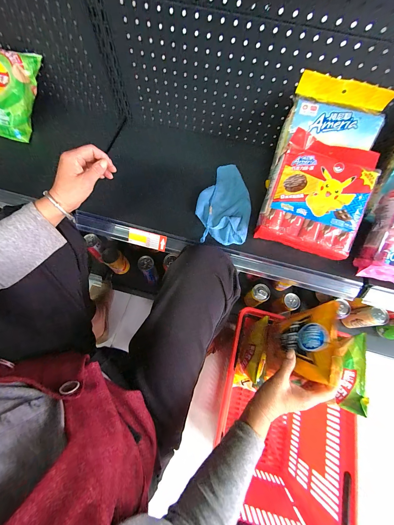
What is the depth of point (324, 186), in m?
0.430
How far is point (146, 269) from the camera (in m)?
0.745
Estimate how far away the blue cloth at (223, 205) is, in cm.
52.9
